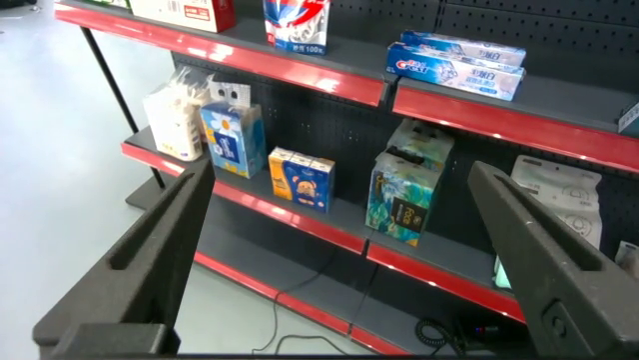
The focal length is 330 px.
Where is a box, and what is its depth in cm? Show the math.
Position in the image: (491, 51)
Opposite edges: (401, 35), (523, 58)
Size in the image = sqrt((523 - 401)^2 + (58 - 35)^2) = 124 px
True size ≈ 19.3 cm
Distance from the camera = focal length * true size / size in the image = 330 * 19.3 / 124 = 51.4 cm
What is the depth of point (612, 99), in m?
0.490
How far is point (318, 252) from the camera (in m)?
1.135
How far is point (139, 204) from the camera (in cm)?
137.2
